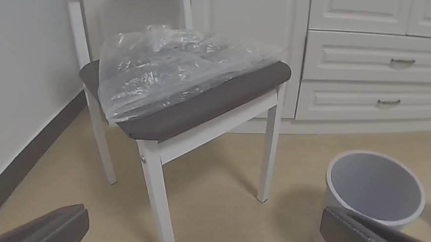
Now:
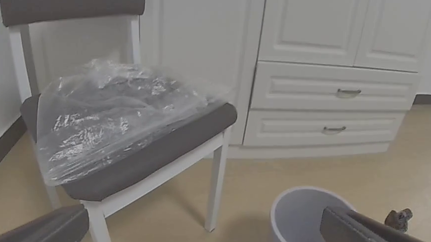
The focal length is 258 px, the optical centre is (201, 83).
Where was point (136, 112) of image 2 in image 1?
[193, 63]
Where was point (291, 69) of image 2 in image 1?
[342, 38]
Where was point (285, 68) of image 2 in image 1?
[336, 36]
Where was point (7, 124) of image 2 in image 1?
[65, 102]
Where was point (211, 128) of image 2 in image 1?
[265, 83]
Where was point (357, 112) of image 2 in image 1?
[412, 84]
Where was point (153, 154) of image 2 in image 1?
[211, 100]
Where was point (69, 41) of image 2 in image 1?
[123, 18]
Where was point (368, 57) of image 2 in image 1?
[420, 25]
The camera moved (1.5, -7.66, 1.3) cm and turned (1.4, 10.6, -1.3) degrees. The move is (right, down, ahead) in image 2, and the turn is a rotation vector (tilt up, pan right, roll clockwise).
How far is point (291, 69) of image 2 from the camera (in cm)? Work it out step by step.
In image 1: (342, 38)
Lens distortion: too large to triangulate
Depth by eye ≈ 88.4 cm
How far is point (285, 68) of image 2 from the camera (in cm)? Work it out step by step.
In image 1: (336, 36)
Lens distortion: too large to triangulate
Depth by eye ≈ 88.1 cm
